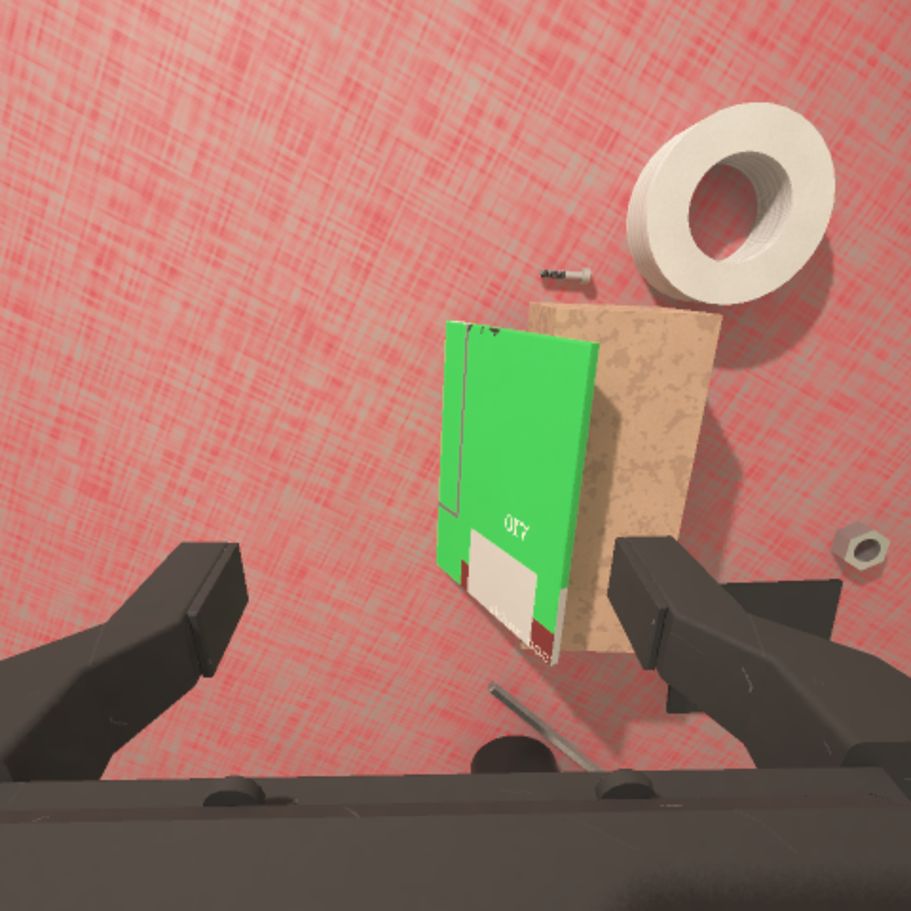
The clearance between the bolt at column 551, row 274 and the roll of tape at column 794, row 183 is 1.5 cm.
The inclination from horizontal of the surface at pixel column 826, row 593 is 1 degree.
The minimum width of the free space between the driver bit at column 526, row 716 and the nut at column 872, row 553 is 14.5 cm.
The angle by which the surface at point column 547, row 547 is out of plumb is 30 degrees.
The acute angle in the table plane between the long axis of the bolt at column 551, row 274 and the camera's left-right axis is 5 degrees.
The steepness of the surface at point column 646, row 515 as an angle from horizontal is 0 degrees.
